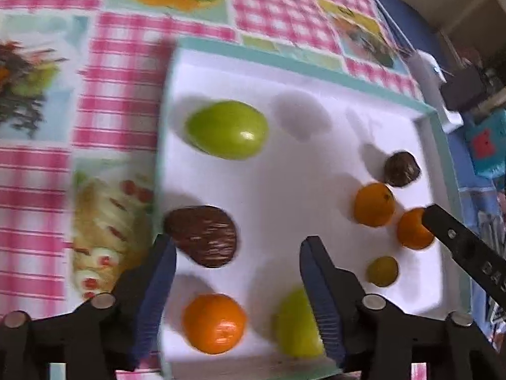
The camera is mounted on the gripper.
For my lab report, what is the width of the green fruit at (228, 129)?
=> About 2.0 in.
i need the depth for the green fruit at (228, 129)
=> About 7.4 in.
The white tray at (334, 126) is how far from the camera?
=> About 10.3 in.
